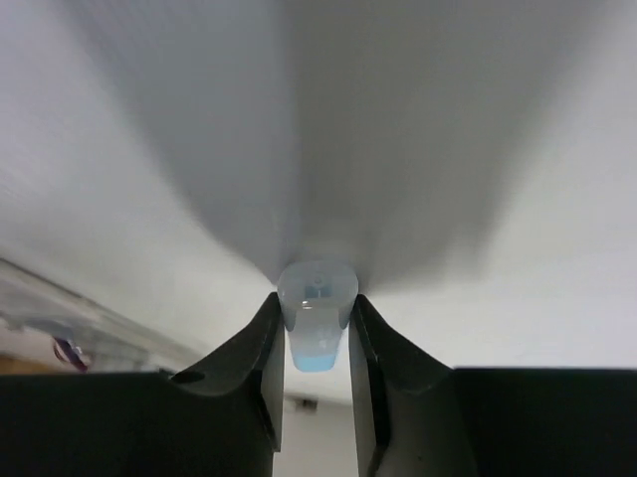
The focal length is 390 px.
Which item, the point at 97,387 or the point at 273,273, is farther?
the point at 273,273

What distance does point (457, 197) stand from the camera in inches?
3.33

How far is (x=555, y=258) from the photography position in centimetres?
10.2

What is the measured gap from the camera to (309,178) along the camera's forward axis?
0.286 feet

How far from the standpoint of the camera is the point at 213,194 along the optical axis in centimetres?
10.0

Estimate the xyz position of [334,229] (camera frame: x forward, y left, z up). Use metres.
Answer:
(0.106, -0.002, 0.004)

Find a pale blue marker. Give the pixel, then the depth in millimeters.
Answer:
[317, 313], 116 millimeters

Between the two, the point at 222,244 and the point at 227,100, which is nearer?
the point at 227,100

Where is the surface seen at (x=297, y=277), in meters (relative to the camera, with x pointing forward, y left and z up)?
(0.116, 0.008, -0.010)

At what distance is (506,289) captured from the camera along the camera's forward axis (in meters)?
0.123

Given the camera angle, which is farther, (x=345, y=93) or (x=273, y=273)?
(x=273, y=273)

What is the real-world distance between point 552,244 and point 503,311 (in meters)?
0.052

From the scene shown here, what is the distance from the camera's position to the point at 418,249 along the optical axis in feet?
0.357

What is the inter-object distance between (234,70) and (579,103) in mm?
54

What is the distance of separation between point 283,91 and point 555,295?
0.106 m

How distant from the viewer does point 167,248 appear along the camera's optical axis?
0.138 m

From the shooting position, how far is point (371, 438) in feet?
0.256
